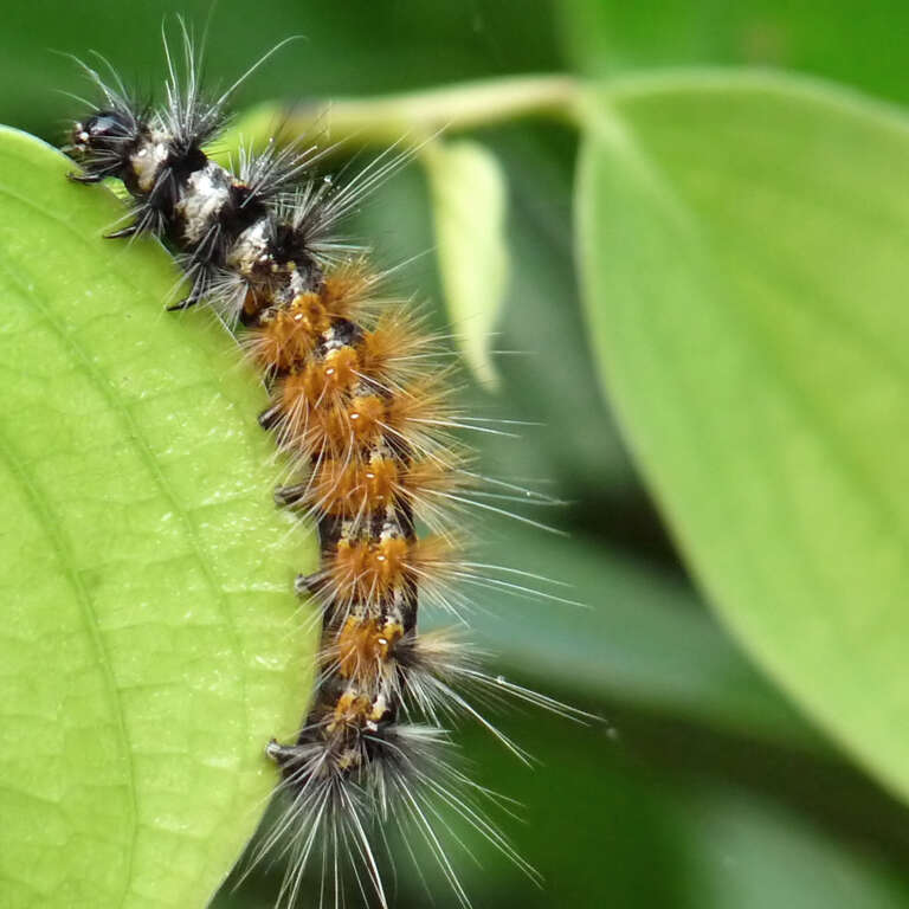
How far is the background leaf at (469,244) to the green stem at (419,111) (centimeters)? No need to be exact. 1 cm.
Tell me how far into the scene the green stem at (419,111) sits, measured from the camera. Give it in centimeters. No need to be exact. 12 cm.
